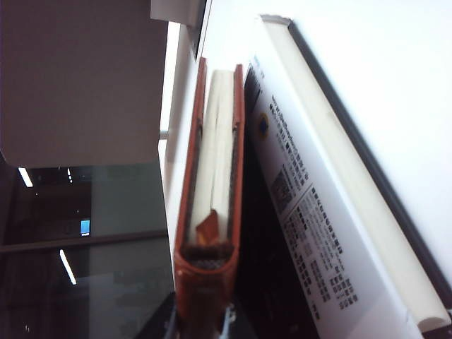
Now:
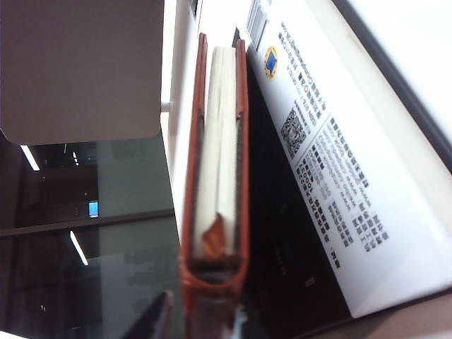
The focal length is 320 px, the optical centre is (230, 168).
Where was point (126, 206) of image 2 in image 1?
[118, 225]
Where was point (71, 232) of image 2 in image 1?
[61, 250]
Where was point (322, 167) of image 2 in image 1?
[305, 228]
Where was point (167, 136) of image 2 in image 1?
[164, 163]
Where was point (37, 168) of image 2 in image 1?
[31, 184]
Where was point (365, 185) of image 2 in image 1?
[340, 251]
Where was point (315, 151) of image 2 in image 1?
[299, 212]
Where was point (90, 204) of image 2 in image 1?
[82, 222]
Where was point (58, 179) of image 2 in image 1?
[51, 196]
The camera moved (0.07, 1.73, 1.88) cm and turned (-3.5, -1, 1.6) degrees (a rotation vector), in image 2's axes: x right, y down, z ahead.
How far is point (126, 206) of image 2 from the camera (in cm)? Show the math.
Same point in image 1: (118, 225)
Lens distortion: small
Without the rotation = (118, 225) rotated by (3.5, 1, -1.6) degrees = (127, 208)
Parallax in y = 208 - 206 = 2 px, too small to triangulate
Depth by eye ≈ 288.0 cm
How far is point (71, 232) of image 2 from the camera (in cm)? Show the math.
Same point in image 1: (61, 250)
Lens distortion: small
Without the rotation = (61, 250) rotated by (3.5, 1, -1.6) degrees = (72, 233)
Parallax in x = 72 - 71 = 1 px, too small to triangulate
Depth by eye ≈ 271.7 cm
